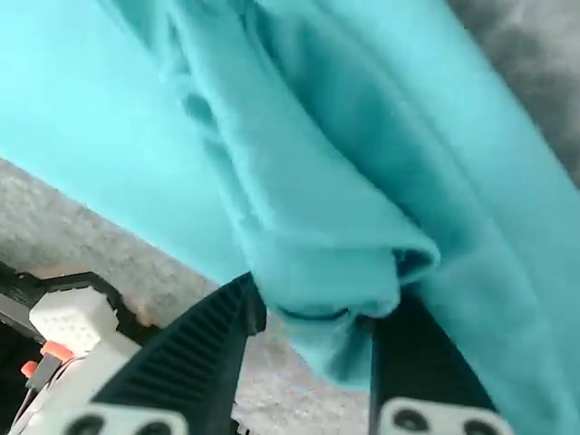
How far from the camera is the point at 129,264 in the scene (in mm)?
187

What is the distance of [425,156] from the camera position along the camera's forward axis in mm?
88

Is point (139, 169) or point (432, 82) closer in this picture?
point (432, 82)

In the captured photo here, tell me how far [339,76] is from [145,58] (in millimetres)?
51

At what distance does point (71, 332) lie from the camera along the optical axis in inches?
8.71

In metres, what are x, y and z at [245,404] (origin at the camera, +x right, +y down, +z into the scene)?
(-0.034, 0.119, 0.262)

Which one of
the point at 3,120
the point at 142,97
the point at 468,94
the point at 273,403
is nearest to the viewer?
the point at 468,94

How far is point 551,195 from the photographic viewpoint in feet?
0.292

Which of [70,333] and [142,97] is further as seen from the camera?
[70,333]

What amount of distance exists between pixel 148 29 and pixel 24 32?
4.0cm

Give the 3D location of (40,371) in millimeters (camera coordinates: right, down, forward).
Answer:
(-154, 91, 244)

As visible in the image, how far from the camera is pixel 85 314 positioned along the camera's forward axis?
0.206 meters

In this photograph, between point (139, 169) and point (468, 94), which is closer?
point (468, 94)

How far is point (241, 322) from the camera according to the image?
0.113 m

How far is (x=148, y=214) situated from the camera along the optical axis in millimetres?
143

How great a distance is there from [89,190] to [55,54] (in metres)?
0.049

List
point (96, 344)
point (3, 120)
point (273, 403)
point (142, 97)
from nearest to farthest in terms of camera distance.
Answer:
point (142, 97), point (3, 120), point (96, 344), point (273, 403)

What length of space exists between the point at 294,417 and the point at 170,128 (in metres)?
0.203

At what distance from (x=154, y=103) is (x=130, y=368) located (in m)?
0.067

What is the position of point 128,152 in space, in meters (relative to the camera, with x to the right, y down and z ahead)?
(-0.053, -0.020, 0.127)

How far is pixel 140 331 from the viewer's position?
23.1 centimetres

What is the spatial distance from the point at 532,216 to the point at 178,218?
0.105m

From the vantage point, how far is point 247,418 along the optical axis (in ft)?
0.918
